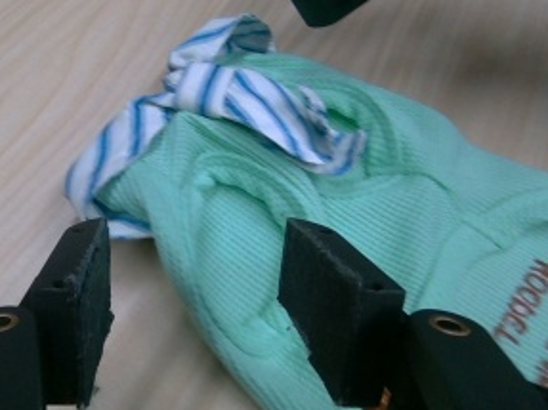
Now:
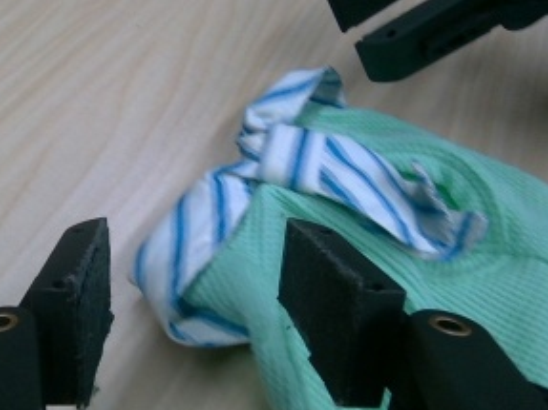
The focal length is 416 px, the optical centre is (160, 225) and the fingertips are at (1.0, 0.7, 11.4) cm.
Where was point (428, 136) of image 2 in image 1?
[341, 75]
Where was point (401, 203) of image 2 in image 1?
[296, 123]
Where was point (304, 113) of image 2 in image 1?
[225, 55]
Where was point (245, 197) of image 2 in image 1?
[161, 121]
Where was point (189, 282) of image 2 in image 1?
[103, 184]
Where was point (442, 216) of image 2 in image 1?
[327, 133]
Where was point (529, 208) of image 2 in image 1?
[423, 134]
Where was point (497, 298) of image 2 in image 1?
[386, 209]
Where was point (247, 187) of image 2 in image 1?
[165, 115]
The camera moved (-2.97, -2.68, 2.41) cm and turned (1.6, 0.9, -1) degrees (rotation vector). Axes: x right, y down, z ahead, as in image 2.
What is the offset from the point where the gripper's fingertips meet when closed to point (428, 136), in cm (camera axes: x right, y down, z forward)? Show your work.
In image 1: (341, 75)
Lens distortion: small
Without the rotation = (341, 75) rotated by (-1.6, -0.9, 1) degrees = (334, 92)
Shift in x = 334 - 428 = -94 px
Pixels from centre = 334 - 160 = 174 px
Depth = (focal length × move right - pixels from centre × move ahead) / shift = (416 × (-2.97) - 174 × 2.41) / (-94) = (-1235.52 - 419.34) / (-94) = -1654.86 / (-94) = 17.6 cm
Right of the camera = (x - centre x) × depth / focal length = (428 - 160) × 17.6 / 416 = 11.3 cm
Down from the camera = (y - centre y) × depth / focal length = (136 - 225) × 17.6 / 416 = -3.8 cm
From the fingertips = (right, down, depth) - fingertips = (11.3, -3.8, 17.6) - (1.0, 0.7, 11.4) = (10.3, -4.5, 6.2) cm
Between the fingers? no
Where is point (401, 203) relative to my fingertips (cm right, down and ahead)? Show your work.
In image 1: (296, 123)
Lens distortion: small
Without the rotation = (296, 123) rotated by (-1.6, -0.9, 1) degrees = (290, 138)
Shift in x = 290 - 401 = -111 px
Pixels from centre = 290 - 160 = 130 px
Depth = (focal length × move right - pixels from centre × move ahead) / shift = (416 × (-2.97) - 130 × 2.41) / (-111) = (-1235.52 - 313.3) / (-111) = -1548.82 / (-111) = 14.0 cm
Right of the camera = (x - centre x) × depth / focal length = (401 - 160) × 14.0 / 416 = 8.1 cm
Down from the camera = (y - centre y) × depth / focal length = (203 - 225) × 14.0 / 416 = -0.7 cm
From the fingertips = (right, down, depth) - fingertips = (8.1, -0.7, 14.0) - (1.0, 0.7, 11.4) = (7.1, -1.4, 2.6) cm
Between the fingers? no
